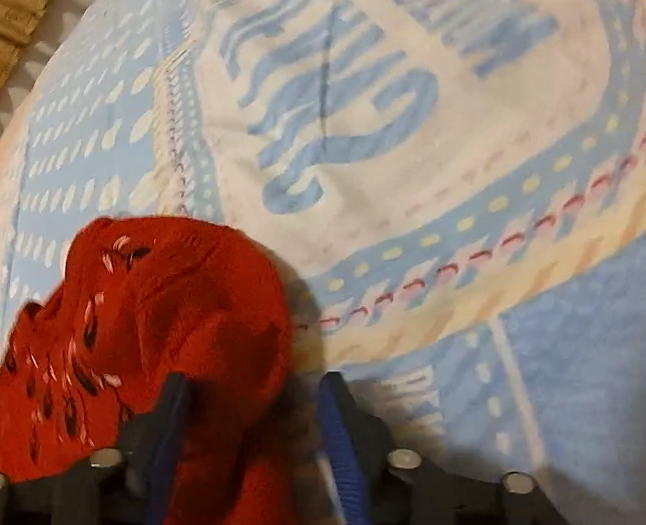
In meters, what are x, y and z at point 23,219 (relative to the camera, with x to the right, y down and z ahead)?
(-0.410, -0.065, 0.431)

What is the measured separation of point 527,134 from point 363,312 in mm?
87

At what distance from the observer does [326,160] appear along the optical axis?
16.8cm

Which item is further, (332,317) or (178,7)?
(178,7)

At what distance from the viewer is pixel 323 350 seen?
0.142 meters

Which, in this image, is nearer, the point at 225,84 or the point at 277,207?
the point at 277,207

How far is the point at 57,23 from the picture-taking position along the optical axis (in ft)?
4.426

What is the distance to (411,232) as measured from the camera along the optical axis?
0.451 ft

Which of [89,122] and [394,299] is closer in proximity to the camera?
[394,299]

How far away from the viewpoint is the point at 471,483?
74 mm

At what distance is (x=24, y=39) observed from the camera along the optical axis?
4.144ft

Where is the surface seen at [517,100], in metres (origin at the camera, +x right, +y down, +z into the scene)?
(0.074, -0.059, 0.125)

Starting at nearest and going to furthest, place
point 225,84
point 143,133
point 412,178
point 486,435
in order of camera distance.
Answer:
point 486,435
point 412,178
point 225,84
point 143,133

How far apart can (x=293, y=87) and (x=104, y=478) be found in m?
0.189

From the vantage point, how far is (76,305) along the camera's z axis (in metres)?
0.232

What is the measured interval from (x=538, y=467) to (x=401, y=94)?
5.69 inches

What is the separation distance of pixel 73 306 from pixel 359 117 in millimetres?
221

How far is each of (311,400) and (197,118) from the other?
0.188 metres

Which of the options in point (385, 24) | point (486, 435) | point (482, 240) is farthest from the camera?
point (385, 24)

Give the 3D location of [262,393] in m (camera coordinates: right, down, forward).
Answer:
(-0.019, 0.044, 0.127)

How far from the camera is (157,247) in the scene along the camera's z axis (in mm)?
185

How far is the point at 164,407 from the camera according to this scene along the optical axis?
0.312ft

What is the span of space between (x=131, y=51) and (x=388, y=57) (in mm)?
348
